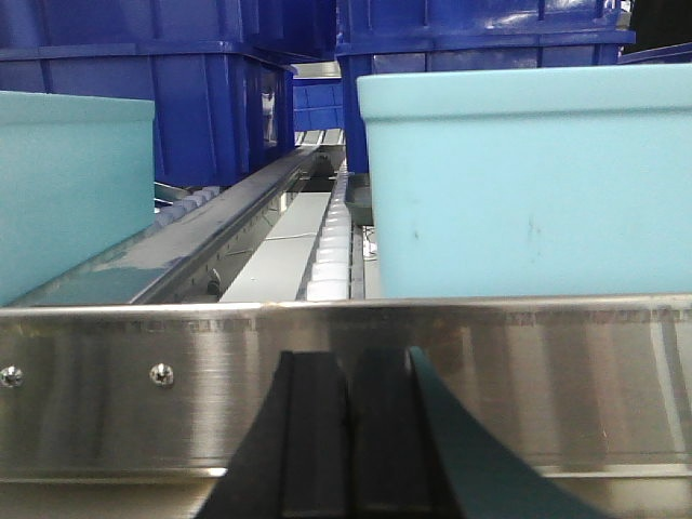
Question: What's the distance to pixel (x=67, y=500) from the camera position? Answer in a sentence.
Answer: The camera is separated from pixel (x=67, y=500) by 222 mm.

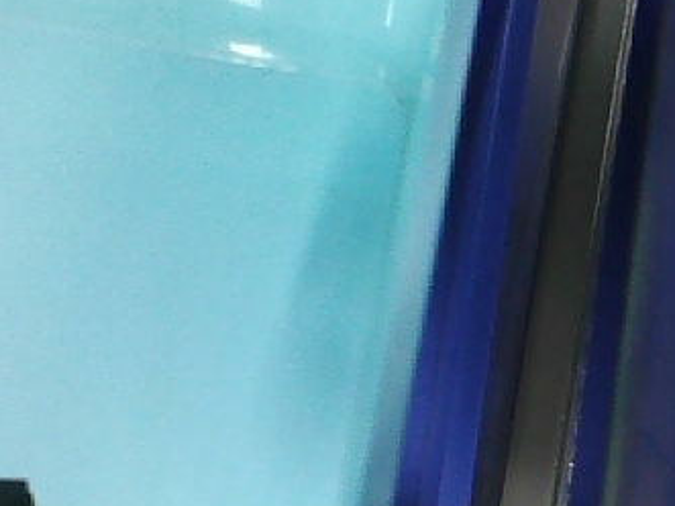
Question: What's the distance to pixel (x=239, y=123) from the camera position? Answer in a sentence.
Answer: The camera is separated from pixel (x=239, y=123) by 225 mm.

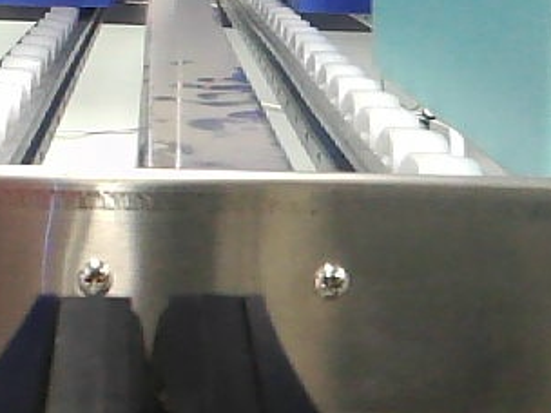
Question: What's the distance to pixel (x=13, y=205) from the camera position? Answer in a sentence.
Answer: The camera is separated from pixel (x=13, y=205) by 212 mm.

